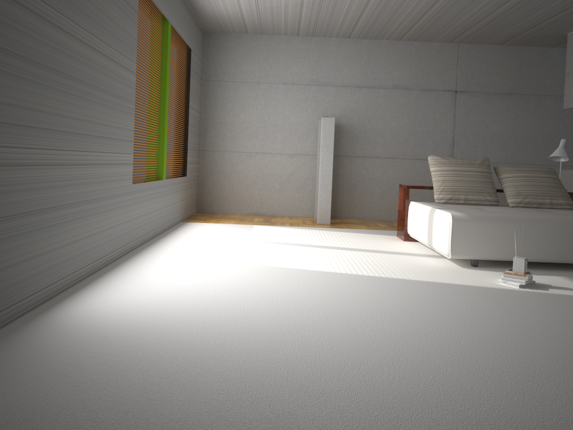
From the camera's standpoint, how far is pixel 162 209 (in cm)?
619

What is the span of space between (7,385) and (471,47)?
8.58 meters

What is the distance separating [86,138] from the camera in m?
3.67

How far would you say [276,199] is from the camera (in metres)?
8.79

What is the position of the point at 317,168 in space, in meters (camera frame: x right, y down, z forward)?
(0.52, -0.78, 8.45)

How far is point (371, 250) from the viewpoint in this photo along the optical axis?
5.66 meters

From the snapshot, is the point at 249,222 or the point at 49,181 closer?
the point at 49,181

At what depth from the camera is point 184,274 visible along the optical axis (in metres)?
4.13

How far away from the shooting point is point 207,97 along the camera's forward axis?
8.59m

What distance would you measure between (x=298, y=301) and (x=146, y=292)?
1059 millimetres

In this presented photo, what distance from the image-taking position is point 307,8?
694 cm

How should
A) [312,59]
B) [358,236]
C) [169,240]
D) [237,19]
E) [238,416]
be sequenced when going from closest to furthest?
1. [238,416]
2. [169,240]
3. [358,236]
4. [237,19]
5. [312,59]

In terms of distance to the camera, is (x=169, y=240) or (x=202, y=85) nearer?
(x=169, y=240)

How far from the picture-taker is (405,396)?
2.13 m

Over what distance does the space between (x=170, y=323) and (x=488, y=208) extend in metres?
4.19

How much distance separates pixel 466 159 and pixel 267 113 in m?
3.65

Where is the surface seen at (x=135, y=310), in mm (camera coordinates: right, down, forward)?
(-923, 581, 3122)

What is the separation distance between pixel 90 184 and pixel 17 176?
107 centimetres

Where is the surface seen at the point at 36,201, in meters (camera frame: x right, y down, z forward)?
(-1.49, -0.08, 2.98)

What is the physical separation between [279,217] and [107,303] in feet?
17.9

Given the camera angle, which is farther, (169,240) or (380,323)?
(169,240)

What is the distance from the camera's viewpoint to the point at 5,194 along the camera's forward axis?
2643 mm

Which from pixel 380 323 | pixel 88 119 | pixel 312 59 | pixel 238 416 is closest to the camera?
pixel 238 416
